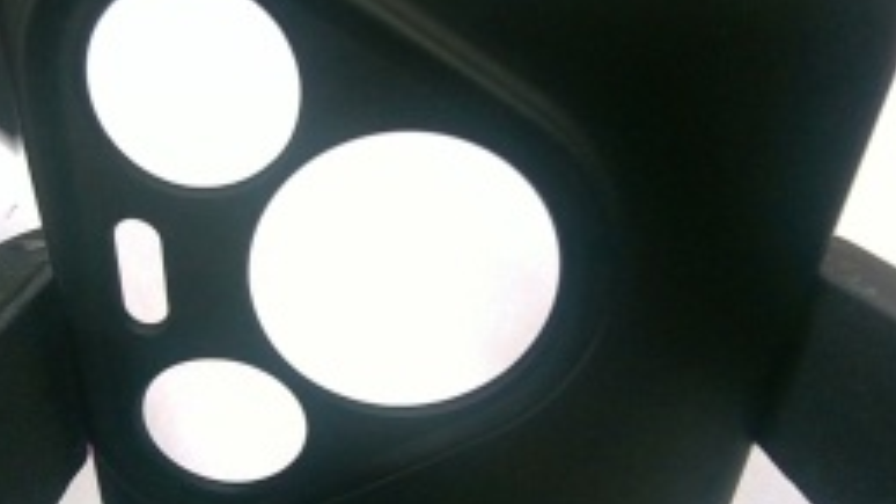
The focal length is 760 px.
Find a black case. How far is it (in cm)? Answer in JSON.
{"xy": [640, 29], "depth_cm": 6.6}
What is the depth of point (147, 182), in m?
0.076
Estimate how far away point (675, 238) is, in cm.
7.4
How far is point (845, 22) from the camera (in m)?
0.066
